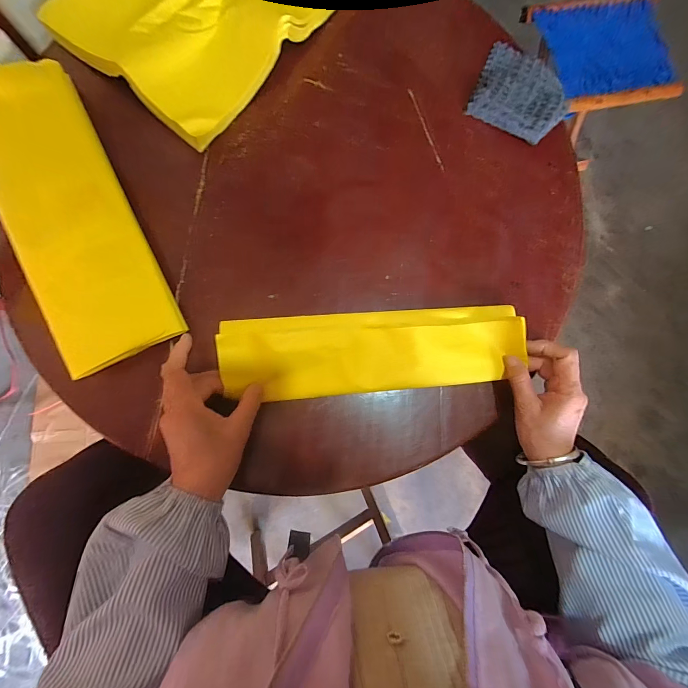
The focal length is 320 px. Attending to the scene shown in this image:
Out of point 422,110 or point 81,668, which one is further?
point 422,110

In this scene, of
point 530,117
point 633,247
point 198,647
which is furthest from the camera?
point 633,247

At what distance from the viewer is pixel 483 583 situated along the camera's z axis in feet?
0.815

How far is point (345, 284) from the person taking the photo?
40.4 cm

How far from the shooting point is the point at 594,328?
0.990 m

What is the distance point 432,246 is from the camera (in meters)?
0.419

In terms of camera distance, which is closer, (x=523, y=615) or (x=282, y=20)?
(x=523, y=615)

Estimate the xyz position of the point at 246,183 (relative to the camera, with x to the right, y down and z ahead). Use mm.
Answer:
(-123, -203, 403)

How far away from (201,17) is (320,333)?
426 millimetres

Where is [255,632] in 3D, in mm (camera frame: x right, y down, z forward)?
(-62, 203, 225)

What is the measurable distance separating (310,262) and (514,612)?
1.243ft

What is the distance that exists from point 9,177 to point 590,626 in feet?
2.427

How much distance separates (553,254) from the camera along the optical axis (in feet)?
1.423

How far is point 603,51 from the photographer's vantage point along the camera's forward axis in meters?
0.748

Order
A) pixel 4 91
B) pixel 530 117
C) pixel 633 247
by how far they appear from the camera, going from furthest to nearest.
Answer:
1. pixel 633 247
2. pixel 530 117
3. pixel 4 91

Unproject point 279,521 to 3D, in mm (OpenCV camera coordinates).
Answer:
(-168, 461, 829)

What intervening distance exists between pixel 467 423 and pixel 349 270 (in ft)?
0.793

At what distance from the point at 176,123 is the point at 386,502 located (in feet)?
2.972

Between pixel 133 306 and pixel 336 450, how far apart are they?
27.6 centimetres

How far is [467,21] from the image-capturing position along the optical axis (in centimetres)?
46.8

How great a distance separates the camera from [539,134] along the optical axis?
436 millimetres

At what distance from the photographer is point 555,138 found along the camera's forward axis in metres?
0.445

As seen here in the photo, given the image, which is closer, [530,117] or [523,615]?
[523,615]
